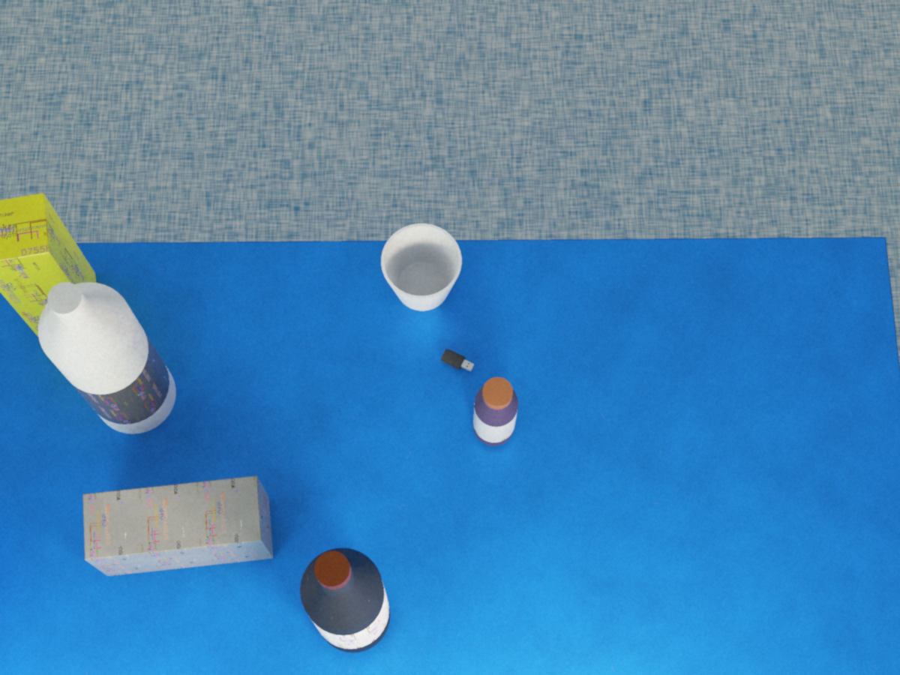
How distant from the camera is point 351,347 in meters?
1.610

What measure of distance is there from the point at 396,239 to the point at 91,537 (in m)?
0.443

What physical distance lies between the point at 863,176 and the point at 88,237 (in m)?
1.299

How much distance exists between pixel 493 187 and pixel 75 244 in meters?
1.036

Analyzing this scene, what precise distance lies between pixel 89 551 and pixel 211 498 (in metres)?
0.128

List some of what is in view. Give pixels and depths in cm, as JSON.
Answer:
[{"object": "cup", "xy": [421, 265], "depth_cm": 163.6}, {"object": "bottle", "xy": [495, 412], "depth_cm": 147.1}]

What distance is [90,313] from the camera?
1323 mm

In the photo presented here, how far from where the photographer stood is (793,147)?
8.139ft

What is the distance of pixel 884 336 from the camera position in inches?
63.59

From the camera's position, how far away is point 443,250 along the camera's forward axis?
1599mm

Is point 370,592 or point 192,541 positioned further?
point 192,541

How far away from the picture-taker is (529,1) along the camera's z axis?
8.421 feet

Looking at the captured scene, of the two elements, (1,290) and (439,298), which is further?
(439,298)

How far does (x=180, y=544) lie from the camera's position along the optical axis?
1438mm

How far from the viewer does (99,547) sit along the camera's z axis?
4.716 feet

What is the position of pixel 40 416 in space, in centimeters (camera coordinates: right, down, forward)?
(-44.2, 8.6, 158.5)

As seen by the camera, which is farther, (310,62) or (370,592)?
(310,62)

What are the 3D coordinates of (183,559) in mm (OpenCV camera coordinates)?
(-270, 225, 1486)
